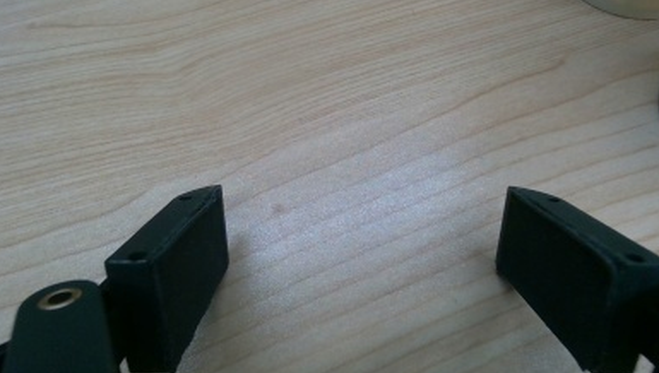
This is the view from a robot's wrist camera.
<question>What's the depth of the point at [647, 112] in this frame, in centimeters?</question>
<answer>The camera is 13.0 centimeters from the point at [647, 112].</answer>
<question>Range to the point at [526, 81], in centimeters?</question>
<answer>The camera is 13.6 centimeters from the point at [526, 81].</answer>
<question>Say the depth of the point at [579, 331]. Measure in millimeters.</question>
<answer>67 millimeters, roughly.</answer>
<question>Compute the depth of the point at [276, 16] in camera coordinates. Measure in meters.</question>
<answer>Its depth is about 0.153 meters.</answer>
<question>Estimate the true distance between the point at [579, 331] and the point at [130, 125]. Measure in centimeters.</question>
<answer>Just about 13.5 centimeters.</answer>
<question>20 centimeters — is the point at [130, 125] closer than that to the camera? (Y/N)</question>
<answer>Y.</answer>
